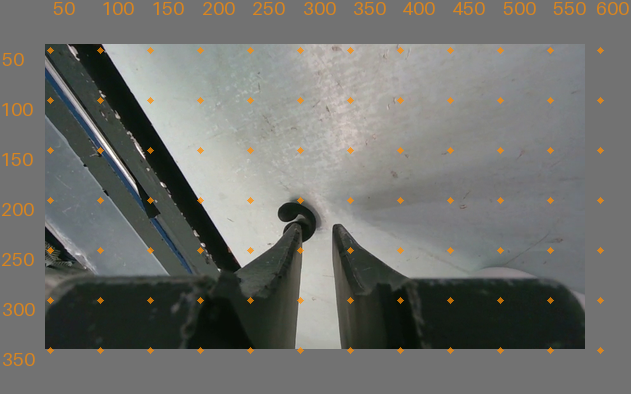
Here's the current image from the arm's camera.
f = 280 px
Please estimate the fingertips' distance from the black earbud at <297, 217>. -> My estimate: 27 mm.
